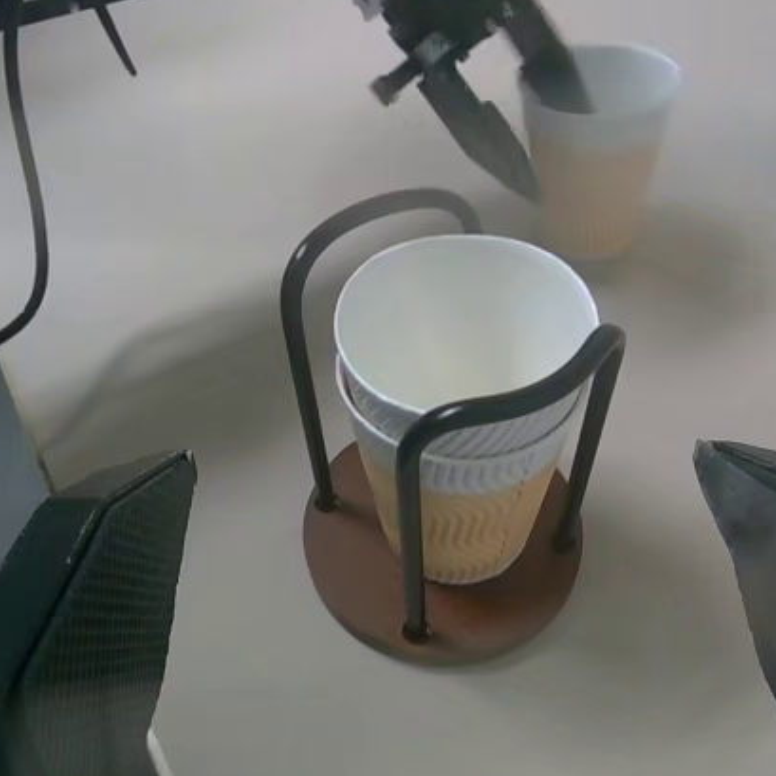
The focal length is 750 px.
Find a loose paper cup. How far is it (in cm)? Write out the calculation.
Position in the image: (608, 139)
Edge pixels: (524, 126), (653, 165)
Size in the image = √((653 - 524)² + (165 - 126)²) = 135 px
Physical size ≈ 6.4 cm
Depth = focal length · physical size / size in the image = 750 · 6.4 / 135 = 35.6 cm
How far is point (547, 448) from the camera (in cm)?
20.9
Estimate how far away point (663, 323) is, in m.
0.360
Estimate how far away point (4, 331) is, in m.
0.373
